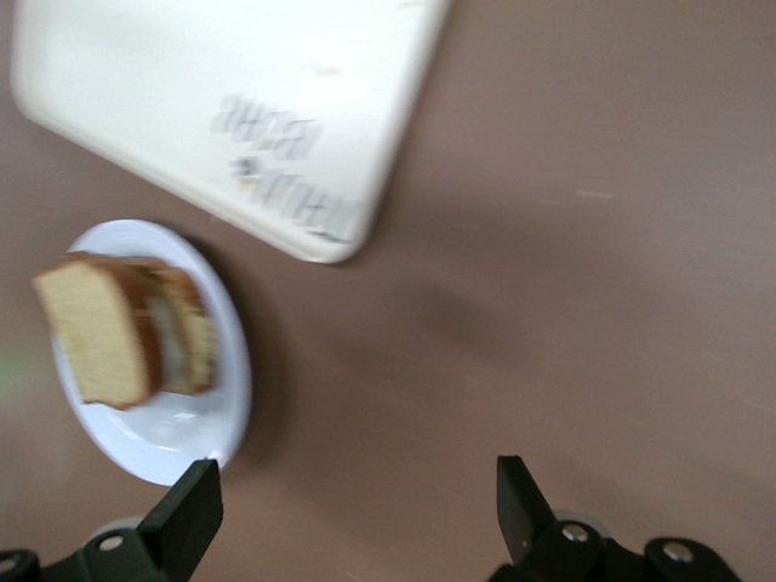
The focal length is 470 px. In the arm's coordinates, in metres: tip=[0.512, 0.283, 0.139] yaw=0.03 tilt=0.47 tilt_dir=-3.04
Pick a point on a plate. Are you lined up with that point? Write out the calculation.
Plate: at (159, 443)
Spot straight below the gripper: (474, 358)
Gap right in the picture: about -0.261 m
Gap up in the picture: about -0.099 m
Picture right, in the arm's axes = (cos(yaw), sin(yaw)) = (cos(0.03), sin(0.03)) = (1.000, 0.030)
Picture up, in the arm's axes = (-sin(yaw), cos(yaw)) = (-0.030, 1.000)
Move = gap right * picture right + gap up * picture up = -0.261 * (1.000, 0.030) + (-0.099) * (-0.030, 1.000) = (-0.258, -0.107) m
Goal = tip + move = (0.512, 0.283) + (-0.258, -0.107) = (0.254, 0.176) m
Distance to move = sqrt((-0.258)^2 + (-0.107)^2) = 0.279 m
Lined up (within 0.02 m)? 0.279 >= 0.02, so no
